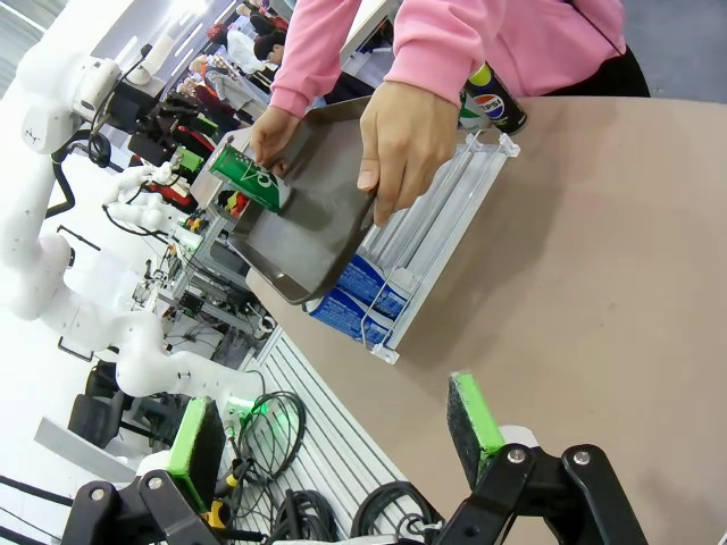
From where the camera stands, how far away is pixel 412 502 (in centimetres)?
62.6

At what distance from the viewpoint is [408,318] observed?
572 mm

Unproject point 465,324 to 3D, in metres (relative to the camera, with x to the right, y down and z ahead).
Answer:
(0.141, 0.051, 0.528)

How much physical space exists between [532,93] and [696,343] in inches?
19.77

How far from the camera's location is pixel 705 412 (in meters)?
0.262

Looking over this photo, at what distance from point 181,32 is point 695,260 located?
16.512 ft

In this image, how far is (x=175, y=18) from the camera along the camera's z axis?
3.650 metres

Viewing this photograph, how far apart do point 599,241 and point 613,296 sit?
0.075 m

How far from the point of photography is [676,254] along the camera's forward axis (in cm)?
33.7

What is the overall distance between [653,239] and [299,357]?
3.052 ft

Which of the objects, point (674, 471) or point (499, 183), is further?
point (499, 183)

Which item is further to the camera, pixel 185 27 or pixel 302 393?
pixel 185 27

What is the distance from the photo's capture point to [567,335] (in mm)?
413

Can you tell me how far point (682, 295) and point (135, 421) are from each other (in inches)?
175.48

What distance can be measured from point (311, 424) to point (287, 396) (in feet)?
0.424

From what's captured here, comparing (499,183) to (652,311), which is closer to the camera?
(652,311)

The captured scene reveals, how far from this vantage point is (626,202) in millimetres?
408

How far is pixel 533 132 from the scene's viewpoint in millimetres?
581

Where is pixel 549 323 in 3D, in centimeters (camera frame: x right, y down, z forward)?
(21.6, 4.2, 43.2)

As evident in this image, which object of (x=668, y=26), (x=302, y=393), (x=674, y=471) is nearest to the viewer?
(x=674, y=471)

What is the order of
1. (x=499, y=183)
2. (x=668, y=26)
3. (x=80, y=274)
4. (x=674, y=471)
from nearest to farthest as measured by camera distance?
(x=674, y=471) → (x=499, y=183) → (x=668, y=26) → (x=80, y=274)

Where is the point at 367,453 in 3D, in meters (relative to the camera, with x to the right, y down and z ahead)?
(0.020, 0.331, 0.771)

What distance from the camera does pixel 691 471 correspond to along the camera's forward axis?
0.247 meters
